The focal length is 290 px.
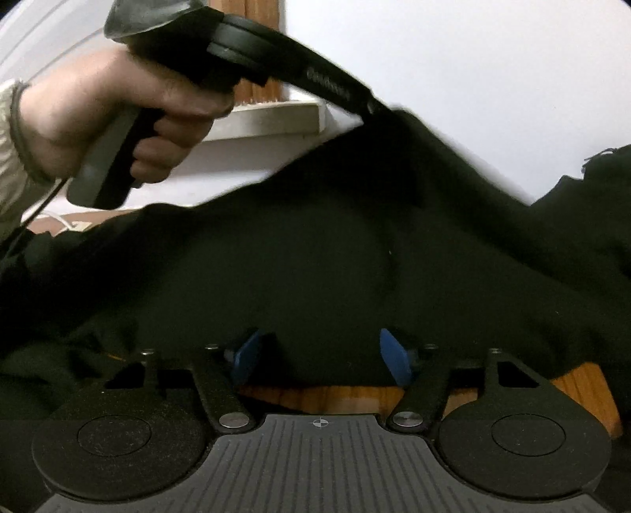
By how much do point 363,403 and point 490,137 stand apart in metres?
0.278

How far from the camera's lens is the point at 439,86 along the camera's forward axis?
233 millimetres

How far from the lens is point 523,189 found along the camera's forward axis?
0.891 ft

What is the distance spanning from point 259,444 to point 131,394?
3.8 cm

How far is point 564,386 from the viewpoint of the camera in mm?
108

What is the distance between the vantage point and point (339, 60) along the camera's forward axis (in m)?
0.233

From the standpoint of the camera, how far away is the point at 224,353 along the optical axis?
92 millimetres

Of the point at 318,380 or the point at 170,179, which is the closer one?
the point at 318,380

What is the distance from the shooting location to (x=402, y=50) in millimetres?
219

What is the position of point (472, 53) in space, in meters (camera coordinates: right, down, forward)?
(0.143, -0.203, 0.206)

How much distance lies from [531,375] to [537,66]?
0.312m

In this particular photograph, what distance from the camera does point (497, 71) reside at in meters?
0.210

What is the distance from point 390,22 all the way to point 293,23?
9.2 cm

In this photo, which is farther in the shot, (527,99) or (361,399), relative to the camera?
(527,99)

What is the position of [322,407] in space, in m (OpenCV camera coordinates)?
(-0.001, 0.065, 0.123)

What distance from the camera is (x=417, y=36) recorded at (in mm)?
208

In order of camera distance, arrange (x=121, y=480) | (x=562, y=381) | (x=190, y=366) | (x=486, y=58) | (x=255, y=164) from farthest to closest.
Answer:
1. (x=255, y=164)
2. (x=486, y=58)
3. (x=562, y=381)
4. (x=190, y=366)
5. (x=121, y=480)

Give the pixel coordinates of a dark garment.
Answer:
(316, 257)
